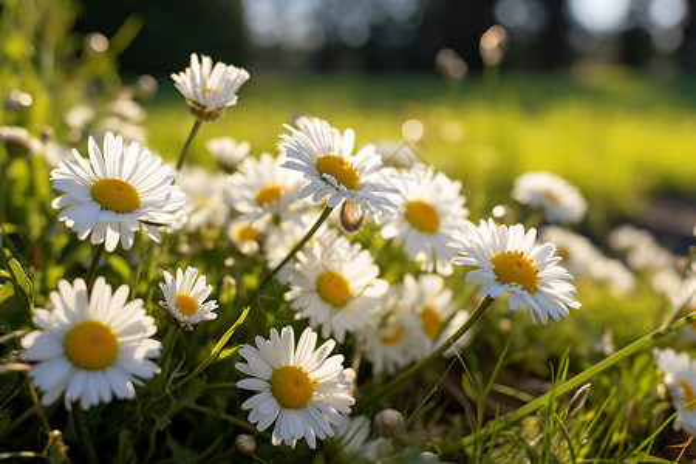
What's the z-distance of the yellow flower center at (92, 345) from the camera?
26.8 centimetres
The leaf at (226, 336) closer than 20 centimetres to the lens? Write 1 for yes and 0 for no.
0
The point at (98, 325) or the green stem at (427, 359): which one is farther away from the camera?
the green stem at (427, 359)
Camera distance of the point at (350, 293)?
36.0 centimetres
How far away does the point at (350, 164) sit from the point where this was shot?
32.3 centimetres
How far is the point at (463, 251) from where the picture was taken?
31.3 centimetres
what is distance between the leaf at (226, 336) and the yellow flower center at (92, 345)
4.9 centimetres
